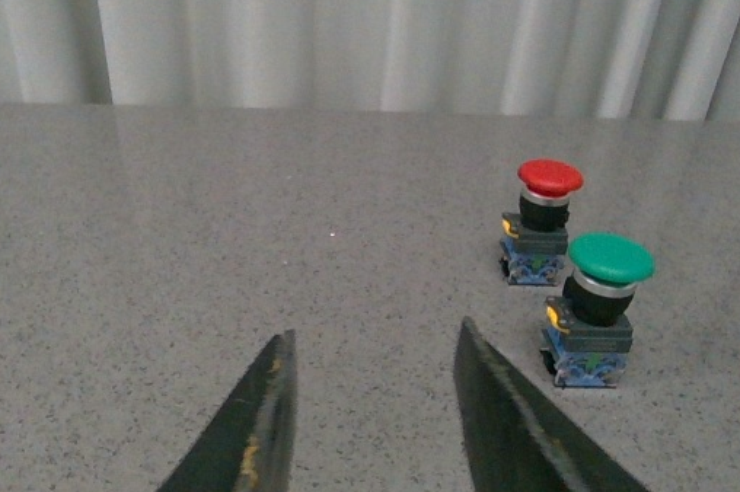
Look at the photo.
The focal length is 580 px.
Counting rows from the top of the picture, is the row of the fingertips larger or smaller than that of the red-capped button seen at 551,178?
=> larger
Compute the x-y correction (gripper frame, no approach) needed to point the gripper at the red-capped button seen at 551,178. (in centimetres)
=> right 13.4 centimetres / down 8.5 centimetres
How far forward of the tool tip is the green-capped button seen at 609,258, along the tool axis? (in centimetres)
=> 14.7 centimetres
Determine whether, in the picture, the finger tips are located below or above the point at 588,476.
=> above
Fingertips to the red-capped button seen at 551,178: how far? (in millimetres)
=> 285 millimetres
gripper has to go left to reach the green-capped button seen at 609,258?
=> nope
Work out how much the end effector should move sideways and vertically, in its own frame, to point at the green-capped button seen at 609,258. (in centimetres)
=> right 12.9 centimetres / down 8.3 centimetres
